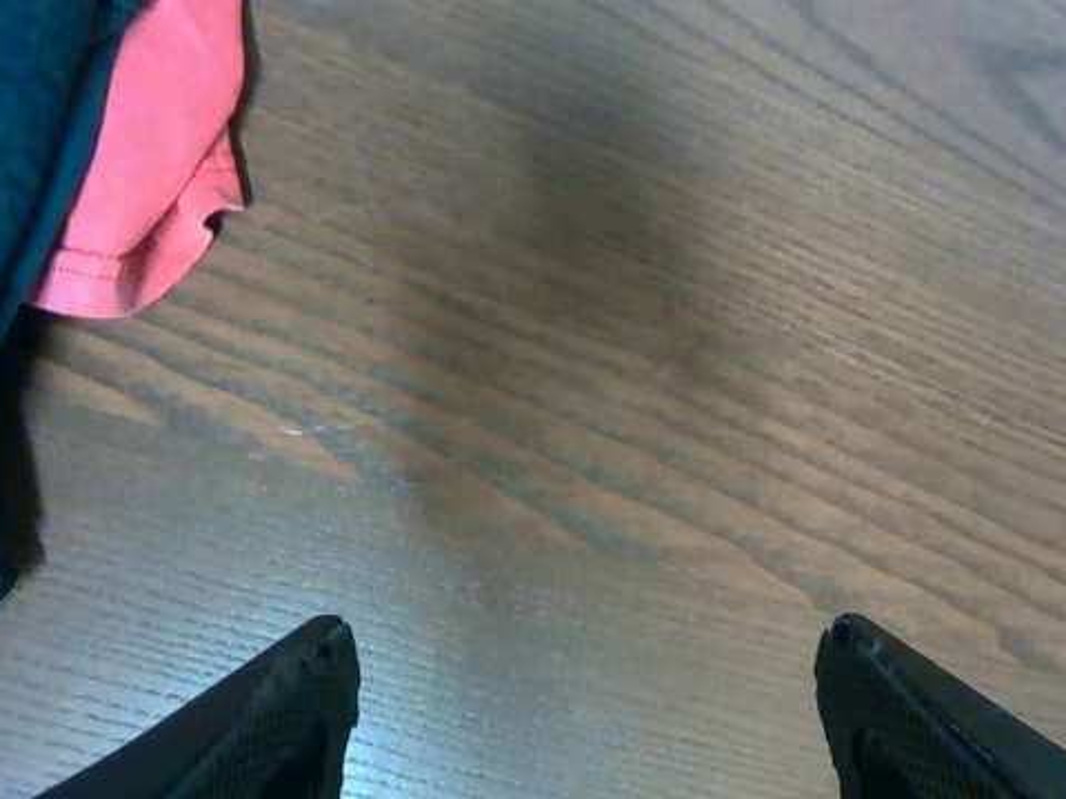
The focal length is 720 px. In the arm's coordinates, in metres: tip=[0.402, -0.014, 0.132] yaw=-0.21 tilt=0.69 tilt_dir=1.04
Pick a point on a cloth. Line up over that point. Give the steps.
Cloth: pixel (165, 178)
Going straight down, the gripper lands at: (475, 586)
Gap right in the picture ≈ -0.096 m
Gap up in the picture ≈ 0.116 m
Picture right, in the arm's axes = (cos(yaw), sin(yaw)) = (cos(-0.21), sin(-0.21)) = (0.978, -0.208)
Picture up, in the arm's axes = (-sin(yaw), cos(yaw)) = (0.208, 0.978)
Move = gap right · picture right + gap up · picture up = -0.096 · (0.978, -0.208) + 0.116 · (0.208, 0.978) = (-0.070, 0.133) m
New position = tip + move = (0.402, -0.014) + (-0.070, 0.133) = (0.332, 0.119) m
Length of the move = √((-0.070)² + 0.133²) = 0.150 m
Lined up before moving (within 0.02 m)? 0.150 ≥ 0.02, so no
